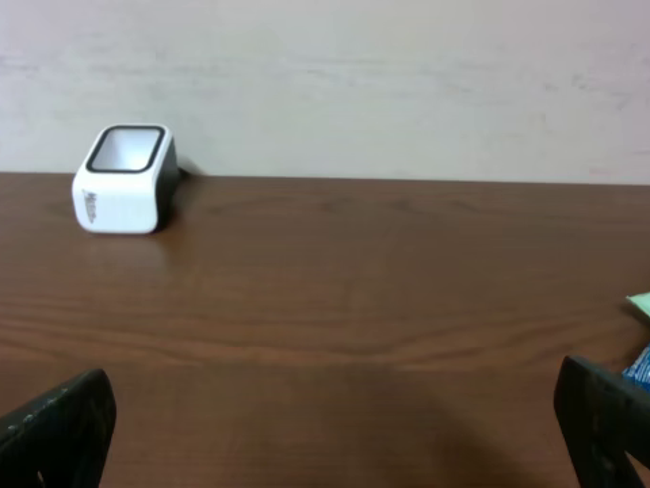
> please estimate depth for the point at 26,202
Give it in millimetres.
544 millimetres
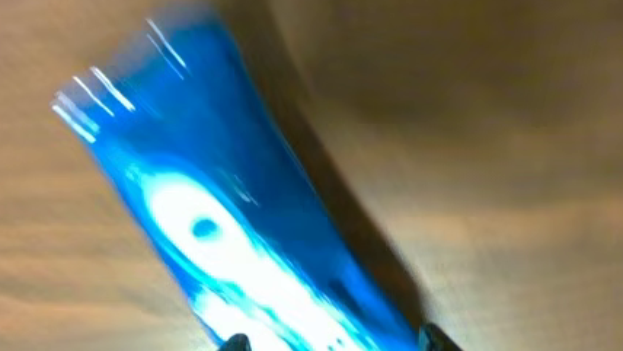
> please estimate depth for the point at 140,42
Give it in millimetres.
155 millimetres
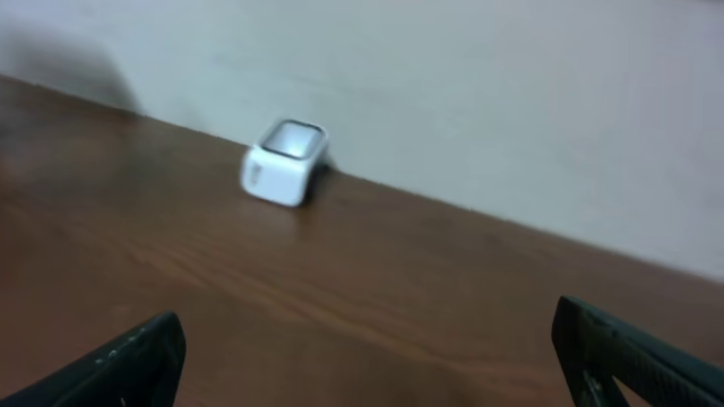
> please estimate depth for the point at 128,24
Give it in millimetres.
651 millimetres
